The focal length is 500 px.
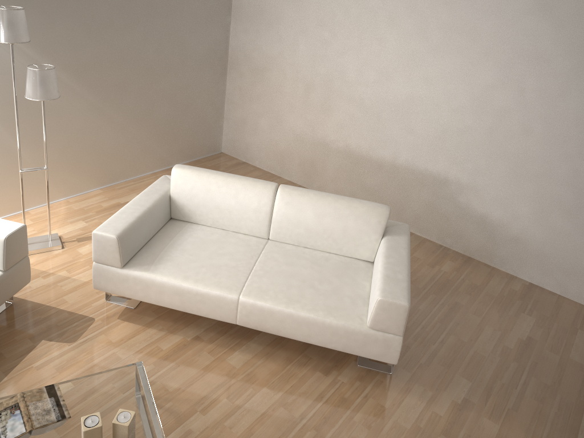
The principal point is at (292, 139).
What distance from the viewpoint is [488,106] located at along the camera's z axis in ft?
12.4

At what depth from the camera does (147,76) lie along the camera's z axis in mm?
4572

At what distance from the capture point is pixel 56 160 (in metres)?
4.09

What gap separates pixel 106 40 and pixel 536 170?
11.6 ft

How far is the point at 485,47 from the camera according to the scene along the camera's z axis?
3719 millimetres

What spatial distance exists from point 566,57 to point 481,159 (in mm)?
952

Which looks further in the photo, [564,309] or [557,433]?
[564,309]

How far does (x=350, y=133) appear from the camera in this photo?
181 inches

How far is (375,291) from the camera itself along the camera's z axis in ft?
8.62

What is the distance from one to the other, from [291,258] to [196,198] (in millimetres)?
753

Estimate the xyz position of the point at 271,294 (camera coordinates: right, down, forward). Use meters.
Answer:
(-0.11, 0.85, 2.73)

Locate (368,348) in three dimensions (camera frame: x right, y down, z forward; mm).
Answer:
(400, 1092, 2607)

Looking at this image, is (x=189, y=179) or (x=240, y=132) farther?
(x=240, y=132)

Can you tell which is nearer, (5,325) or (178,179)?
(5,325)

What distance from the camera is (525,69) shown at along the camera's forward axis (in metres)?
3.58

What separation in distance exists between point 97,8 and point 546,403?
4.06m

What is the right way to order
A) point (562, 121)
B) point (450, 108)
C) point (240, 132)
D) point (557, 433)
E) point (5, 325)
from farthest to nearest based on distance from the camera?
point (240, 132) → point (450, 108) → point (562, 121) → point (5, 325) → point (557, 433)

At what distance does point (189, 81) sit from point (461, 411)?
12.0 ft

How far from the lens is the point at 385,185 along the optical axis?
447cm

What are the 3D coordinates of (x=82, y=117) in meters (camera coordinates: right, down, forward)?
(-1.75, -0.18, 4.16)

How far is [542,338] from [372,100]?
2.20m

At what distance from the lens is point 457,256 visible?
4.10 meters

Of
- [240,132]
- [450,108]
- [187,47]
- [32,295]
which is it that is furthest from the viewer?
[240,132]
